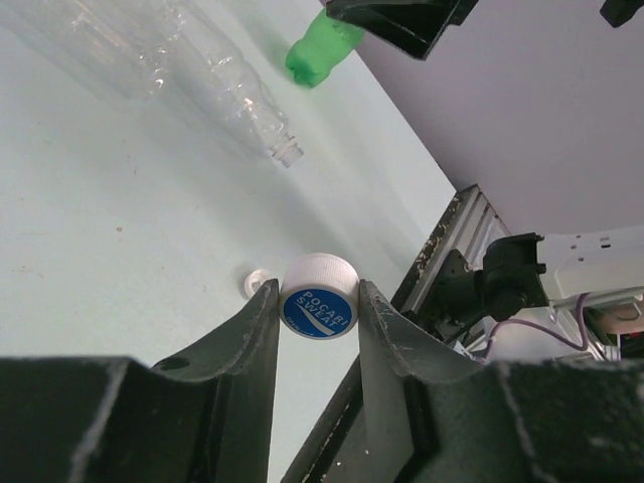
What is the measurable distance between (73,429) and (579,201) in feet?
2.69

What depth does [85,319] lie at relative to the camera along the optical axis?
0.28 m

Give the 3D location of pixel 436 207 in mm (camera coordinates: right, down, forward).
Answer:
(184, -61, 652)

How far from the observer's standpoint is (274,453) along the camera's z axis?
333mm

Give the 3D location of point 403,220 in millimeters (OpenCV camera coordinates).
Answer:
(114, -35, 578)

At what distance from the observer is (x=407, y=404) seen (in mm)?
66

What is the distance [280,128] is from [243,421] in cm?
43.8

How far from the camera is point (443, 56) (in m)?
0.68

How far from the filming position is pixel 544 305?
0.45 m

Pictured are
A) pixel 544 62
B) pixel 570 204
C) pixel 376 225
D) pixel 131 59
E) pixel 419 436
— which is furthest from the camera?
pixel 570 204

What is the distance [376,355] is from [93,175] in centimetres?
31.1

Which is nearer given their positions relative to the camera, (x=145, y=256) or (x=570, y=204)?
(x=145, y=256)

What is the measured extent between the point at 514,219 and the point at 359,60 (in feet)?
1.39

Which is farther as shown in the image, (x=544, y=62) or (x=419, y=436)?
(x=544, y=62)

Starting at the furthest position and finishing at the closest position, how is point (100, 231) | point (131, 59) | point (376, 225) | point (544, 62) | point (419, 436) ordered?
1. point (544, 62)
2. point (376, 225)
3. point (131, 59)
4. point (100, 231)
5. point (419, 436)

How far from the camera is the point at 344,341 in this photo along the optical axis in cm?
42.6

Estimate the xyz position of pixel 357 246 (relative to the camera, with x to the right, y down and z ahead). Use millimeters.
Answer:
(40, 2, 493)

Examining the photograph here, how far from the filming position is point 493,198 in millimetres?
769

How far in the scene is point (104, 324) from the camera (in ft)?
0.94

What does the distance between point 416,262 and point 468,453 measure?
0.53 meters

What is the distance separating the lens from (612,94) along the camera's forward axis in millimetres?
591

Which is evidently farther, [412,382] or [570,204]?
[570,204]

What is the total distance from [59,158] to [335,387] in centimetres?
32.0
